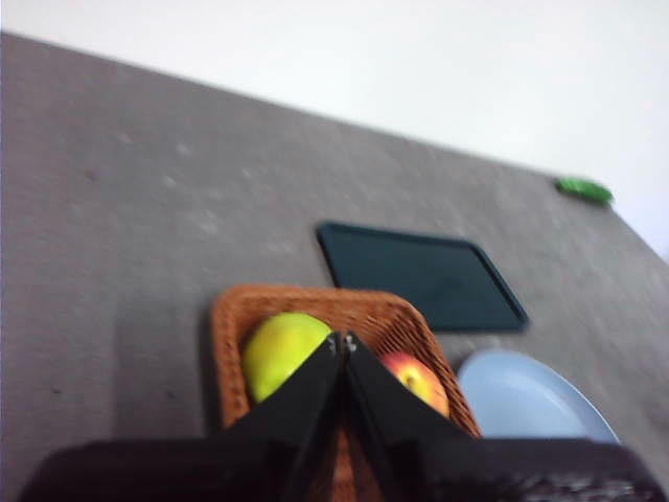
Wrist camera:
Can you tell me whether the basket at pixel (392, 310) or the spot at pixel (224, 299) is closer to the camera? Answer: spot at pixel (224, 299)
depth from camera for the spot at pixel (223, 299)
Report lengths in cm. Answer: 35.7
How far off is the spot at pixel (473, 354) from whoever took this picture, in cm? Answer: 52.9
Along the viewing direction, how far away is the spot at pixel (510, 304), in cm? Answer: 62.5
